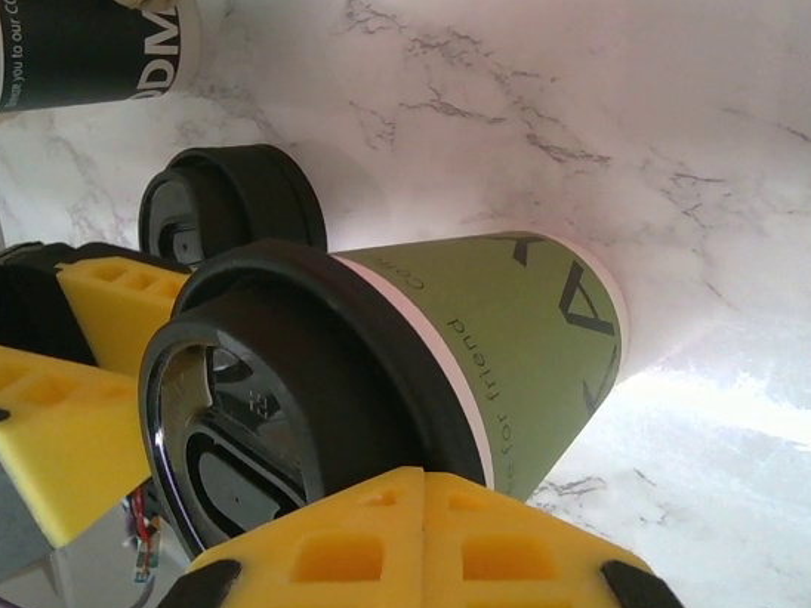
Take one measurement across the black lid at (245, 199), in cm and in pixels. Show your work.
Actual size ≈ 8.5 cm
Edge pixels: (140, 213), (313, 191)
Apparent size = √((313 - 140)² + (213 - 191)²) = 174 px
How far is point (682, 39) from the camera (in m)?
0.155
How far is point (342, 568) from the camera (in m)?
0.072
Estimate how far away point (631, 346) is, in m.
0.184
